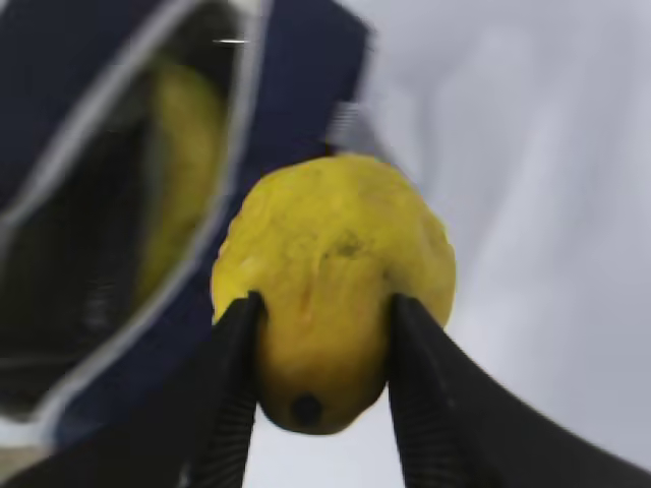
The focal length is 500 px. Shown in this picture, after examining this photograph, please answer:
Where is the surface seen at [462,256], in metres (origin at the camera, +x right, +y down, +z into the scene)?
(0.097, 0.022, 0.360)

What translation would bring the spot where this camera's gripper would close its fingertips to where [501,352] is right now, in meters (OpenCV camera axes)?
(0.122, 0.062, 0.226)

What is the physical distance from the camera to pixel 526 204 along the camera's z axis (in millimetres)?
357

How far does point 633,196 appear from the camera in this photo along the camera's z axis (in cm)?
34.4

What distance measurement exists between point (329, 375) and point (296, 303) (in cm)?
1.6

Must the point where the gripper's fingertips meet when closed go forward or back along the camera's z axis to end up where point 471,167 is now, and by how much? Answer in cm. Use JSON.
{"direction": "forward", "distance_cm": 24.6}

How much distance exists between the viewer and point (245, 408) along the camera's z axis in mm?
96

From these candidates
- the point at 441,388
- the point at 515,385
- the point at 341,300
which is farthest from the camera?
the point at 515,385

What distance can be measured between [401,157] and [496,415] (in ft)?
1.037

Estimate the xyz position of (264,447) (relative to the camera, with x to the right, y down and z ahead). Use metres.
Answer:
(-0.046, 0.164, 0.371)

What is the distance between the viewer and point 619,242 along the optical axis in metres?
0.343

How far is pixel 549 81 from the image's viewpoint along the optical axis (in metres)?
0.365

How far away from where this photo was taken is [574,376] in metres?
0.337

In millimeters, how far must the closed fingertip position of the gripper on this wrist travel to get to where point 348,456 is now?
277

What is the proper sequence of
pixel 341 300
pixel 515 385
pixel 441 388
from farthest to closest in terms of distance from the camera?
pixel 515 385
pixel 341 300
pixel 441 388

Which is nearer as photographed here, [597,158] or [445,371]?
[445,371]

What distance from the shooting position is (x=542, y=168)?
35.8cm

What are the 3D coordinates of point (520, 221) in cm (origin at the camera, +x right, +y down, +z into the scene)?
(13.7, -0.3, 35.6)

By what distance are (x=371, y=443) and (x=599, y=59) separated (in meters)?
0.320

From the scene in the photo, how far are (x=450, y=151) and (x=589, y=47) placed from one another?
0.404 ft

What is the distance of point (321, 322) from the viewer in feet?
0.336

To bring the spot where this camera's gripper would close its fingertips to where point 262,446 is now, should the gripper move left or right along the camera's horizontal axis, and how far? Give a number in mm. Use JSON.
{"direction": "left", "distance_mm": 47}

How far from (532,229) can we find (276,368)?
0.297 meters

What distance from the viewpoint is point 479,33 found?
37.9 cm

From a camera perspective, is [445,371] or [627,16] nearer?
[445,371]

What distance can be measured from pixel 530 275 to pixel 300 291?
28.5 centimetres

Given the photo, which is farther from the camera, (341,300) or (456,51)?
(456,51)
